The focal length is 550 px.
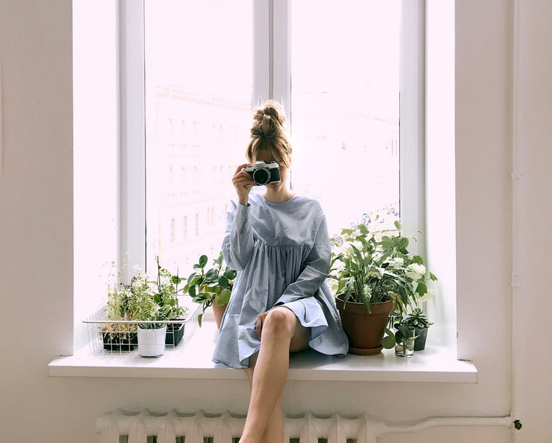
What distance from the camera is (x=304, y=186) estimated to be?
2020 mm

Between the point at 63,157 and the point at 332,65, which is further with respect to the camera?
the point at 332,65

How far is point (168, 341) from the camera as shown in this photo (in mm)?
1763

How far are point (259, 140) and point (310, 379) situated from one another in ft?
2.48

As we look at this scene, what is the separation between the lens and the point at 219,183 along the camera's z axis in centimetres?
203

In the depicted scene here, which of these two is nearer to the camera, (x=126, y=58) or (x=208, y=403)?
(x=208, y=403)

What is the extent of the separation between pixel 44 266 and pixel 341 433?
1.02 meters

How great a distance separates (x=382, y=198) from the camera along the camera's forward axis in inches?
78.4

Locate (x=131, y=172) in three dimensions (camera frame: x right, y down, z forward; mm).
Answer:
(-531, -179, 2012)

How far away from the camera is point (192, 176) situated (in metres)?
2.03

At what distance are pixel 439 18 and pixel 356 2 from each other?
347 mm

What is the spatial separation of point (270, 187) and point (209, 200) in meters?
0.32

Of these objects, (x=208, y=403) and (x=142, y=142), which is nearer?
(x=208, y=403)

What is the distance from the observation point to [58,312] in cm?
168

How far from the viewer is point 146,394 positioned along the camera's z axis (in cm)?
169

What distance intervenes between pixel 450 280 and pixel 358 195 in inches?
19.1

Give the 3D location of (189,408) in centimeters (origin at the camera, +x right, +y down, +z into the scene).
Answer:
(-27, 58, 169)

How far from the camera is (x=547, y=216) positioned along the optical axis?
1.59m

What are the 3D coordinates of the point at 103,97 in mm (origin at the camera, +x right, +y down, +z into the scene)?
(-592, -424, 1874)

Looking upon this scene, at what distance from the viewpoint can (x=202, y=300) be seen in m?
1.82

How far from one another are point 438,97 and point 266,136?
0.57 metres
